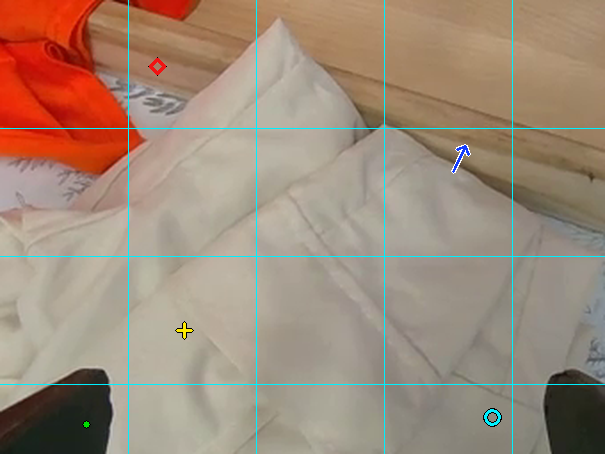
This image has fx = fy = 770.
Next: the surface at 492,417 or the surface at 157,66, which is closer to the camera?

The surface at 492,417

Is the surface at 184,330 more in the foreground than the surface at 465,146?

Yes

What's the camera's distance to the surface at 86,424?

Approx. 5.4 in

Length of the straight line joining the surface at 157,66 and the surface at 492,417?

Approx. 10.2 in

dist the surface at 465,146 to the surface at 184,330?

Approx. 6.5 in

